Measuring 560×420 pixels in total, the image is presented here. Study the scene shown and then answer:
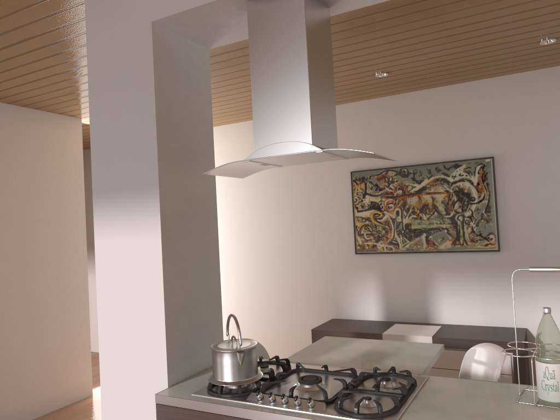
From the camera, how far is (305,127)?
178 cm

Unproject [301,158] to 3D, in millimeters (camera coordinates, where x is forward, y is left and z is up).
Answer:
(1903, -83, 201)

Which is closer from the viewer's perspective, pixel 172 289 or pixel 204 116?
pixel 172 289

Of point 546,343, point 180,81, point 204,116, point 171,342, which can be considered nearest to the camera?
point 546,343

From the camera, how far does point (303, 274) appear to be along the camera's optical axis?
4958 millimetres

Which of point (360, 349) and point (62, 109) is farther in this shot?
point (62, 109)

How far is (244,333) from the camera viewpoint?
530 cm

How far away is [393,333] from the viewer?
3983 millimetres

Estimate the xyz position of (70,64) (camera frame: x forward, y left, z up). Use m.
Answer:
(3.25, 1.40, 0.98)

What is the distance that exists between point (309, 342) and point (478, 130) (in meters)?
2.59

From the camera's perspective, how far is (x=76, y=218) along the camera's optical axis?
183 inches

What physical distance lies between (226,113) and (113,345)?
3170mm

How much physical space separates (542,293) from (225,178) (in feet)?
10.8

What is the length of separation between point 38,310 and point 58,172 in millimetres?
1259

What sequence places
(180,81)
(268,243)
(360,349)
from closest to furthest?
1. (180,81)
2. (360,349)
3. (268,243)

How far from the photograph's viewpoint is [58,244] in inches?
176

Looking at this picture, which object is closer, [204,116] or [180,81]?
[180,81]

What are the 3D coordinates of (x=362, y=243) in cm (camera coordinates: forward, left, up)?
(464, -79, -32)

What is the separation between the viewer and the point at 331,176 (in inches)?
190

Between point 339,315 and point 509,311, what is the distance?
152cm

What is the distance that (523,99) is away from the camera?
3995 millimetres

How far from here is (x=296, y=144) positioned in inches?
70.2

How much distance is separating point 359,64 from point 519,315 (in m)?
2.44
